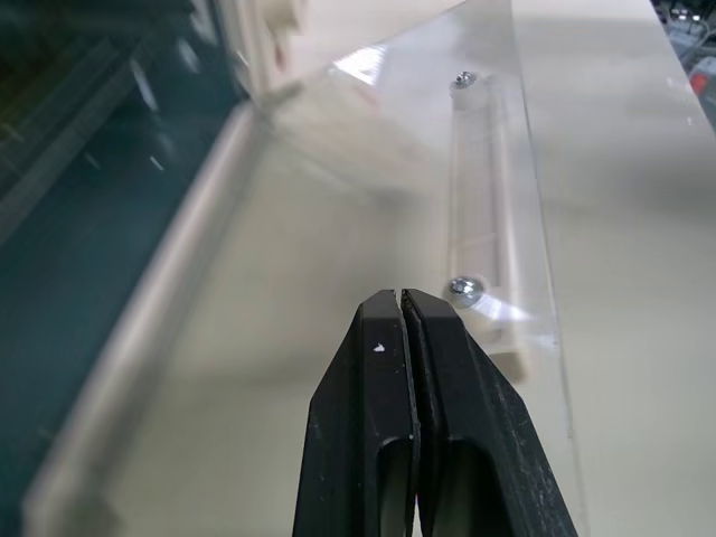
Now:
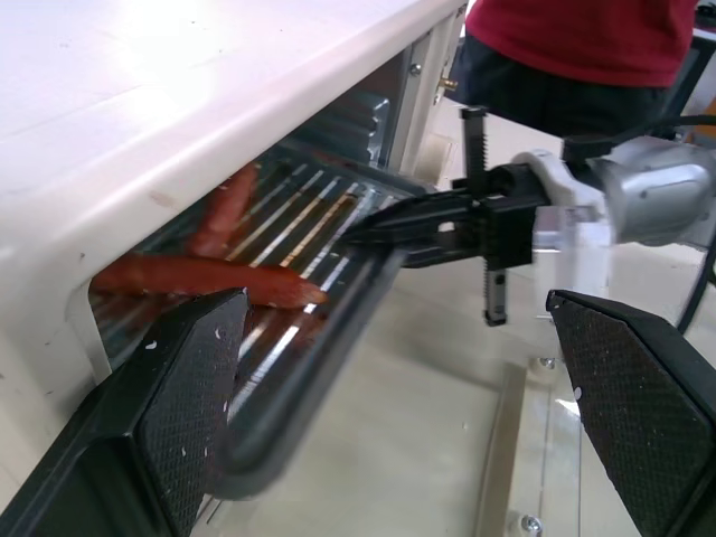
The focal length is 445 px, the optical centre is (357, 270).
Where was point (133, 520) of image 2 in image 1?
on the gripper
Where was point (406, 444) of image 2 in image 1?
hidden
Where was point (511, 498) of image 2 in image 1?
hidden
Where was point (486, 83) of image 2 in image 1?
out of view
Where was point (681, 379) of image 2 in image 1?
on the gripper
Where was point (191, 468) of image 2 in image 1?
on the gripper
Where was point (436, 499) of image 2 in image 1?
hidden
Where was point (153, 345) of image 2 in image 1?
on the gripper
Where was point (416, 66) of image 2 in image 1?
out of view
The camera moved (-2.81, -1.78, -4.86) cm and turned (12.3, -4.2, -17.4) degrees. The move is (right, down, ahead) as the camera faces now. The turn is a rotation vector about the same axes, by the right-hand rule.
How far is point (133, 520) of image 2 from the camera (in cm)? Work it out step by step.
Same point in image 1: it moves with the camera, so can't triangulate
Depth: about 6.0 cm
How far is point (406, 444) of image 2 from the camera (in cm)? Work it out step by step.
Same point in image 1: hidden, so can't triangulate
Depth: about 23.8 cm
